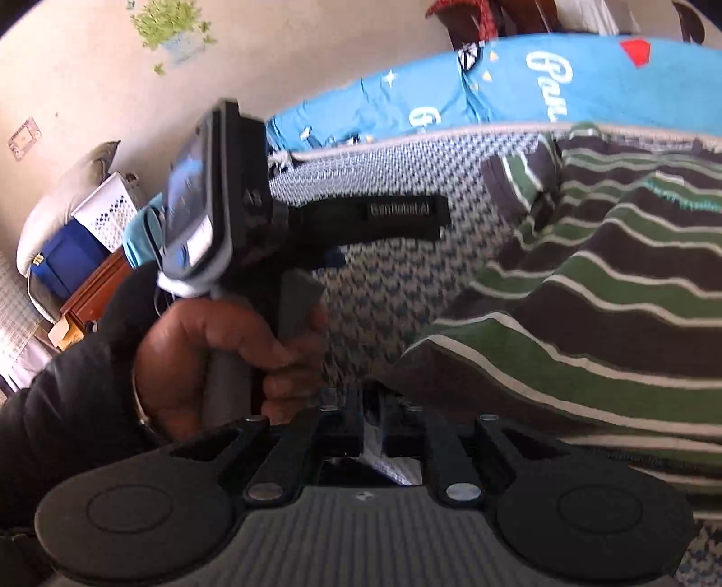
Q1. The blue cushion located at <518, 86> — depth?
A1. Estimated at 44.9 cm.

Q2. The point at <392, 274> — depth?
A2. Estimated at 34.3 cm.

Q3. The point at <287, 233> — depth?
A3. Estimated at 14.9 cm.

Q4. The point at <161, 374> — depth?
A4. Estimated at 14.6 cm.

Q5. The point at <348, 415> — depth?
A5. Estimated at 9.9 cm.

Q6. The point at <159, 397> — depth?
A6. Estimated at 14.8 cm.

